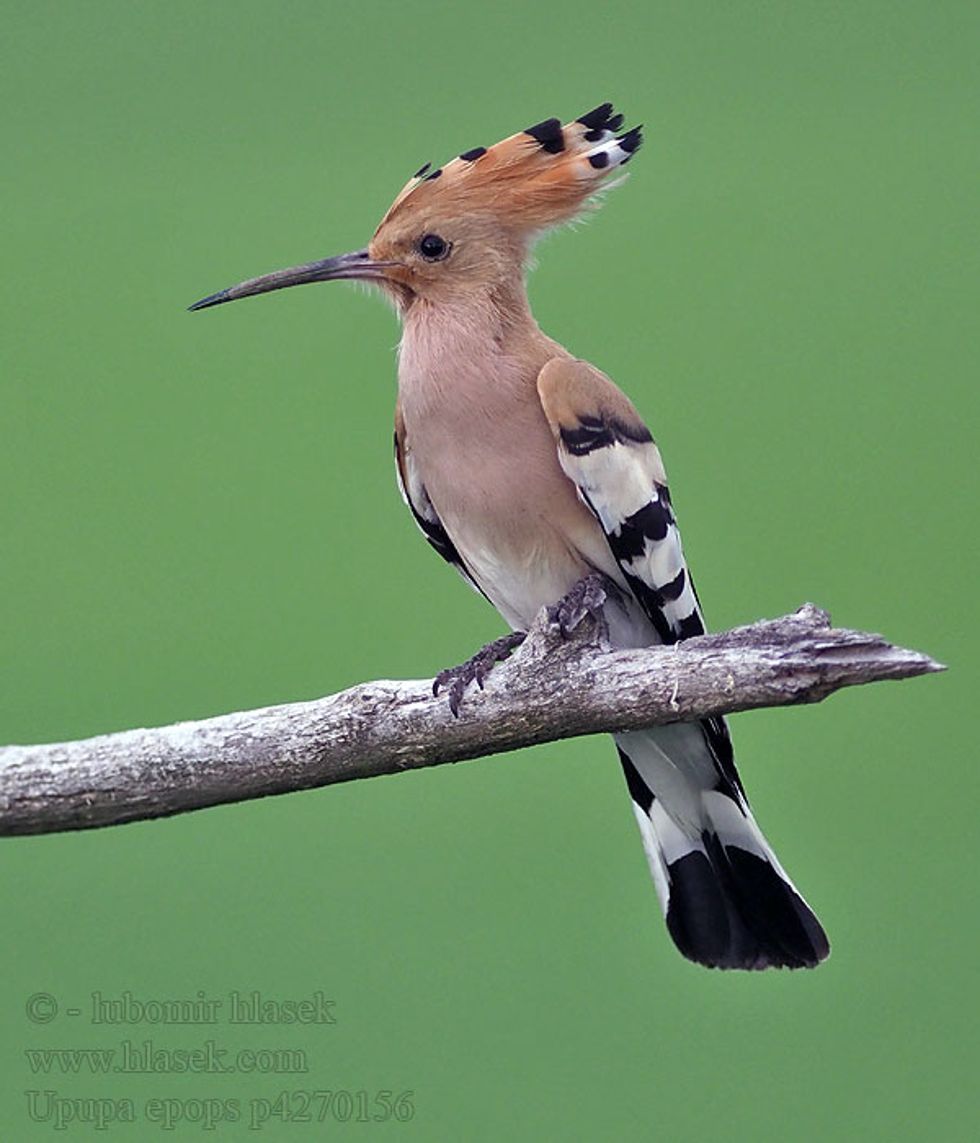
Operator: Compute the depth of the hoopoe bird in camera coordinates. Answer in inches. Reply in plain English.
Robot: The range from the camera to the hoopoe bird is 25.0 inches.
